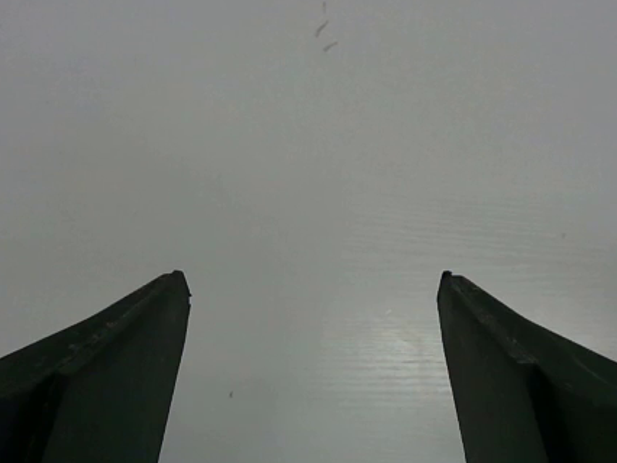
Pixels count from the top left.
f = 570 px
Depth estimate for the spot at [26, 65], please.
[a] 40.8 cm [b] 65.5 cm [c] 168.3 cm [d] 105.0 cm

[a] 40.8 cm

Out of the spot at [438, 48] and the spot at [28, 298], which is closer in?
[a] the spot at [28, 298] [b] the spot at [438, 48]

[a] the spot at [28, 298]

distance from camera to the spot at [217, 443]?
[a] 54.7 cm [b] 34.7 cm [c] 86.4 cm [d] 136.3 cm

[b] 34.7 cm

